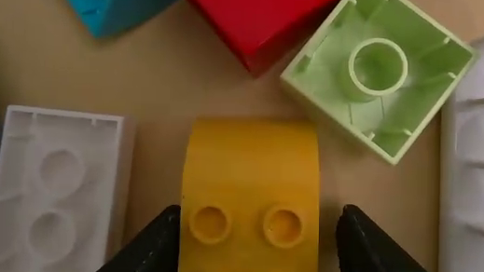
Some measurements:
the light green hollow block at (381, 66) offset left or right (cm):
3.0 to the right
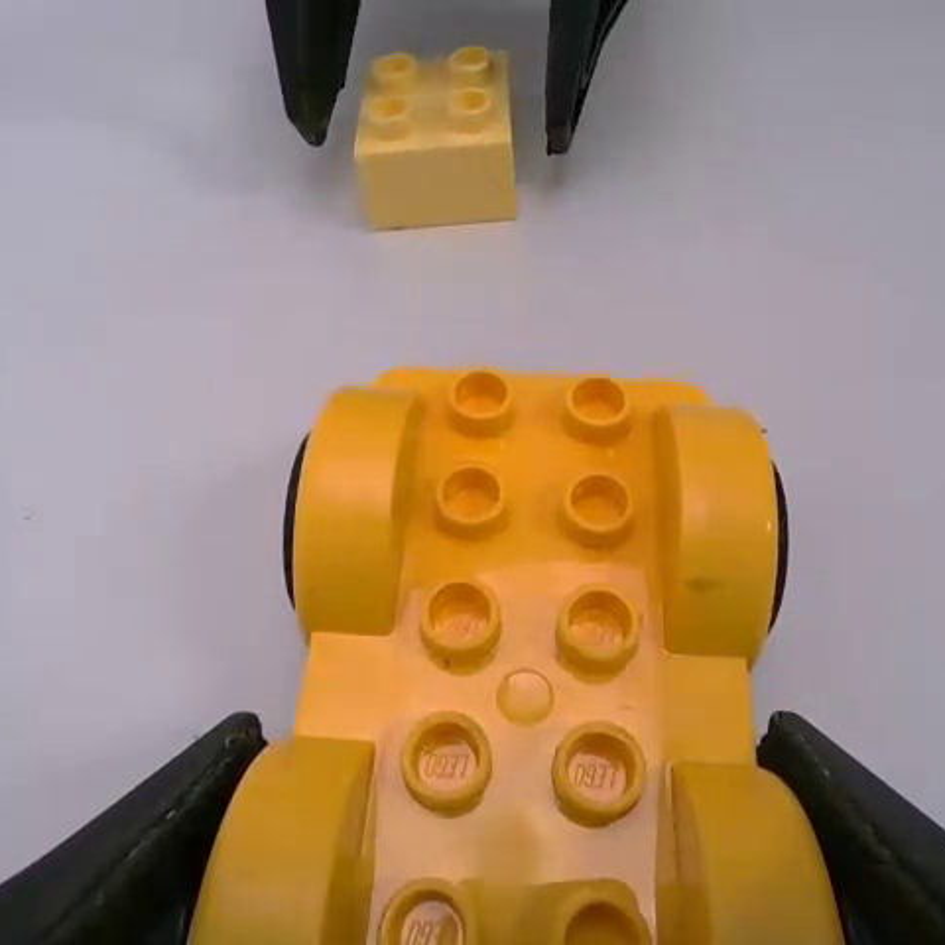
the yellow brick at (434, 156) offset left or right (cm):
1.4 to the left
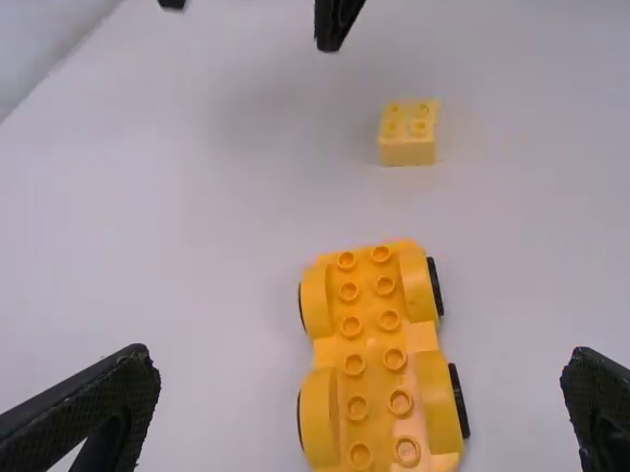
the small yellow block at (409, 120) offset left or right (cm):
3.1 to the right
